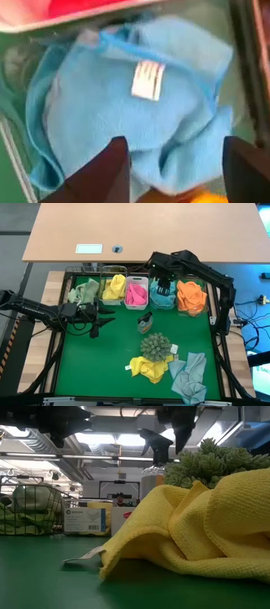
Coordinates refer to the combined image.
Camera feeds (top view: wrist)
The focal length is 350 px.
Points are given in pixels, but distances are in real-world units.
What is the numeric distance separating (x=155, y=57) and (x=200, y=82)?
0.047 meters

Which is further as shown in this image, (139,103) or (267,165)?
(139,103)

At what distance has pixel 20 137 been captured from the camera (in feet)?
1.146

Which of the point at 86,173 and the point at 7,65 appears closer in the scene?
the point at 86,173

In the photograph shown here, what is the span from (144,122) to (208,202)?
9.5cm

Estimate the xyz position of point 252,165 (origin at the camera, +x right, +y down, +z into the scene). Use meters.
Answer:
(0.028, 0.015, 0.082)

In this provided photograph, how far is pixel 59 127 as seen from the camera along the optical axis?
0.272 meters

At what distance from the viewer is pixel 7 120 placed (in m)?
0.344

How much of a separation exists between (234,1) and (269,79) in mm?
96

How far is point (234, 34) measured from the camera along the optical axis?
38.5 cm

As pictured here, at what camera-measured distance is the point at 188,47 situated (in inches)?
10.90

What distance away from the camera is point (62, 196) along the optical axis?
7.0 cm

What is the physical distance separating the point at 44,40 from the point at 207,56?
0.158 m

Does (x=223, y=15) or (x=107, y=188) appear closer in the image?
(x=107, y=188)

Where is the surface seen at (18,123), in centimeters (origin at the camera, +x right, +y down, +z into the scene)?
(-11.5, 2.2, 34.7)

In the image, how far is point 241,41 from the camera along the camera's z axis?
0.385 metres

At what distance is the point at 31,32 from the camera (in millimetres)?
337

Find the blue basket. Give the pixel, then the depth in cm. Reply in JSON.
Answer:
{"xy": [120, 127], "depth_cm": 25.7}
